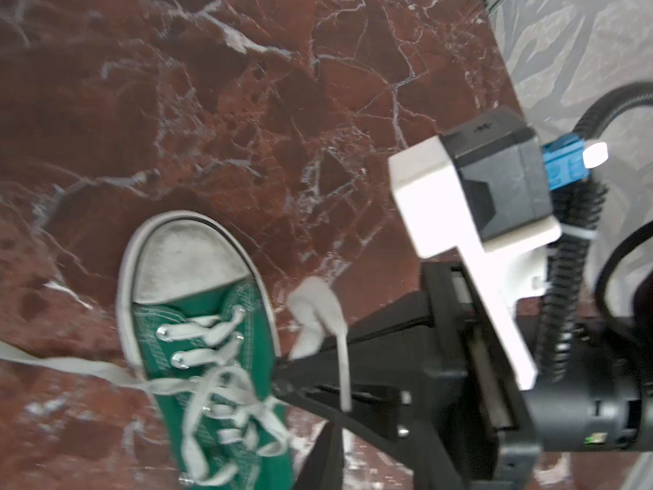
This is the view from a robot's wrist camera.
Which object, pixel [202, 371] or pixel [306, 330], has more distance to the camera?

pixel [202, 371]

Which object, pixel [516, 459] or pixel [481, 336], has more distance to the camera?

pixel [481, 336]

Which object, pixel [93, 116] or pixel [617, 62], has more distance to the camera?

pixel [617, 62]

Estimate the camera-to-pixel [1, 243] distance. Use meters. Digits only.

0.256

